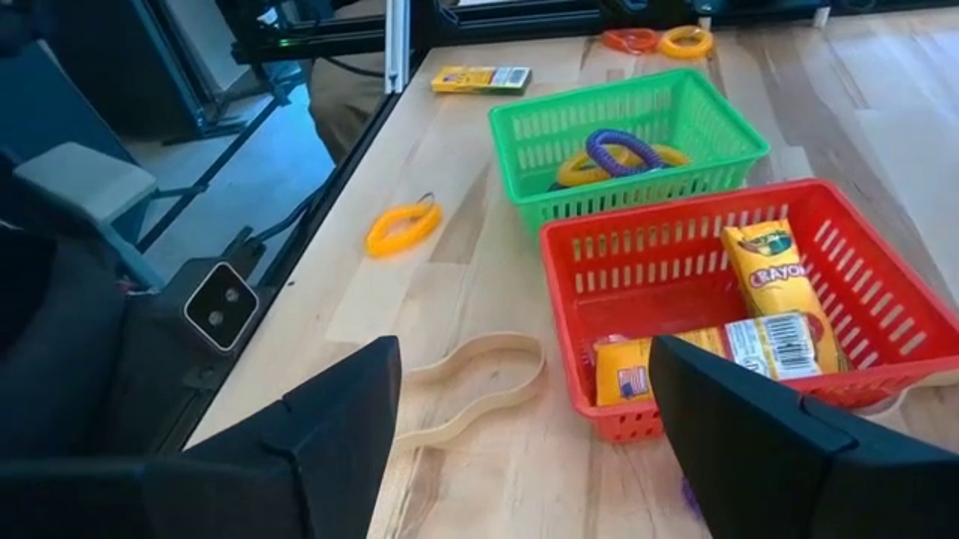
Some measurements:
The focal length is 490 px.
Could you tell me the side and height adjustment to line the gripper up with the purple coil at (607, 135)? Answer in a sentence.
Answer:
The sideways and vertical offset from the gripper's axis to the purple coil at (607, 135) is 6.8 cm to the right and 2.5 cm up.
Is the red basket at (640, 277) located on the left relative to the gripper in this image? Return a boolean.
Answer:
false
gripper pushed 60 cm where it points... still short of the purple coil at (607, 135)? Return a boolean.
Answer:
false
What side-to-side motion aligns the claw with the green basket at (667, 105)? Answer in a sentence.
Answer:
The left-right offset of the green basket at (667, 105) with respect to the end effector is 12.1 cm to the right.
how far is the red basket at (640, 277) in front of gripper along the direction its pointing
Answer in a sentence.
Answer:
The forward offset of the red basket at (640, 277) from the gripper's fingertips along the approach axis is 16.7 cm.
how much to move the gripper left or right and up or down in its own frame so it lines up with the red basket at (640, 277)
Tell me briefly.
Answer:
It's 7.7 cm to the right and 4.8 cm down.
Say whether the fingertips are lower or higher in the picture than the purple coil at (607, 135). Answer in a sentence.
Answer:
The fingertips are lower in the picture.
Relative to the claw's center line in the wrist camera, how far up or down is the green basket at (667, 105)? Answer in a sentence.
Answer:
To bring the jaws onto the green basket at (667, 105) vertically in the wrist view, the gripper should travel 4.3 cm up.
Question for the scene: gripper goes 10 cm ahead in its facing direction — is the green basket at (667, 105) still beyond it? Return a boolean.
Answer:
true
